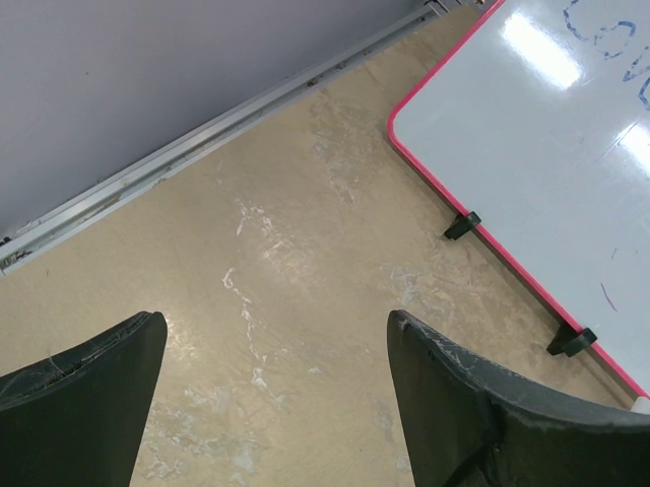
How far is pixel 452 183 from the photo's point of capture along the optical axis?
0.44 m

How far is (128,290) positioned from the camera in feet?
1.15

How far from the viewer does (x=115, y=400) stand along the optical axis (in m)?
0.10

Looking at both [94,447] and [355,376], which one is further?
[355,376]

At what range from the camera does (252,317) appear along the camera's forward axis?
372 mm

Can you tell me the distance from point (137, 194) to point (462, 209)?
0.31 metres

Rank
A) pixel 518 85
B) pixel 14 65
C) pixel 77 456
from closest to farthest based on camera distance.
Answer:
pixel 77 456
pixel 14 65
pixel 518 85

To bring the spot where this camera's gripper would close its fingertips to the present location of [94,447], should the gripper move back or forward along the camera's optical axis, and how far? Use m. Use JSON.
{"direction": "back", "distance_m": 0.055}

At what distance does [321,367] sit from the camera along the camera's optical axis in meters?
0.38

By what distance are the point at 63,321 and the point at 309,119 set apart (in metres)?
0.29

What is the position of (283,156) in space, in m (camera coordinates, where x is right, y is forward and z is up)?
(-0.041, 0.431, 0.086)

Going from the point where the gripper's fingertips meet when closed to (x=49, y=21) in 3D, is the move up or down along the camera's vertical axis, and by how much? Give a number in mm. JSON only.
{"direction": "up", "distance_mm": 156}

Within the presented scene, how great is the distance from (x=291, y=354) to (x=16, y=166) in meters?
0.27

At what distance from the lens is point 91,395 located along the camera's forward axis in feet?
0.30

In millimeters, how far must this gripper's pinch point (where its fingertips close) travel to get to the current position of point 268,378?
231

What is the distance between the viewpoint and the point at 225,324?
0.36 meters

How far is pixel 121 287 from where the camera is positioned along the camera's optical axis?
0.35 metres

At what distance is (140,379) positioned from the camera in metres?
0.12

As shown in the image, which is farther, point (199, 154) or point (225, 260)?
point (199, 154)

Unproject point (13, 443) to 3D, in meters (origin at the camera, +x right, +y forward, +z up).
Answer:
(-0.049, 0.065, -0.032)

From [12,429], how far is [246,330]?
306 millimetres

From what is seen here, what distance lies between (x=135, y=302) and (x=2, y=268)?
118 mm

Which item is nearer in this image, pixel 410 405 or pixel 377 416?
pixel 410 405

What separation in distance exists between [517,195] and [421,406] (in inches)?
14.04

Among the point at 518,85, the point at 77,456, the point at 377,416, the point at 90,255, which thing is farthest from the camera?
the point at 518,85

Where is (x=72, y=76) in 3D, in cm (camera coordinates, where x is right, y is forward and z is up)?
(-17.6, 29.2, 11.6)

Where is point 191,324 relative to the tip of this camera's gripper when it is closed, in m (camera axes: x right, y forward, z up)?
(-0.094, 0.209, -0.041)
